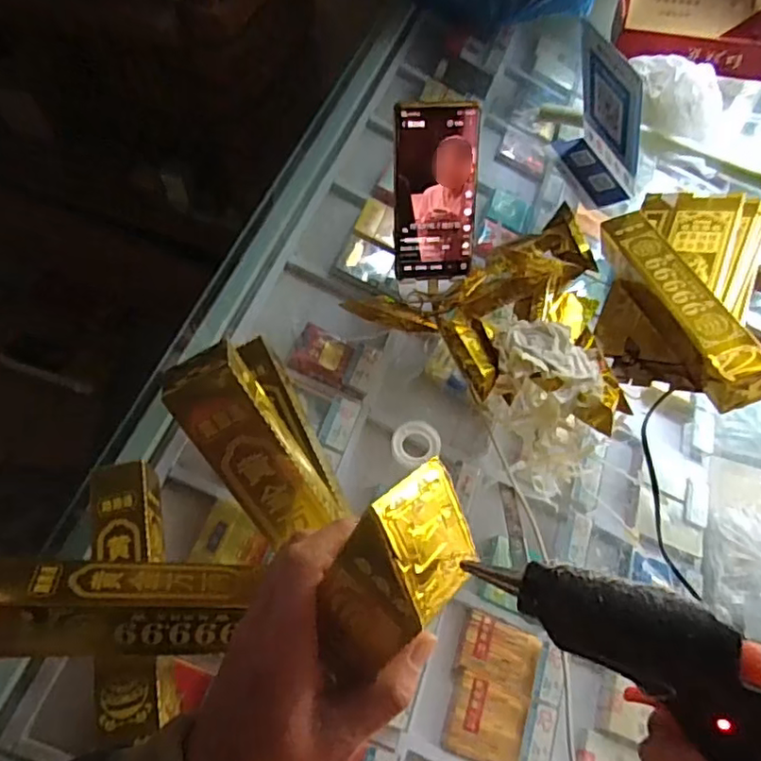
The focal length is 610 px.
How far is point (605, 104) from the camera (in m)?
0.627
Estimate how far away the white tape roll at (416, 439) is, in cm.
53.3
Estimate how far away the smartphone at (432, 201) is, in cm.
54.5
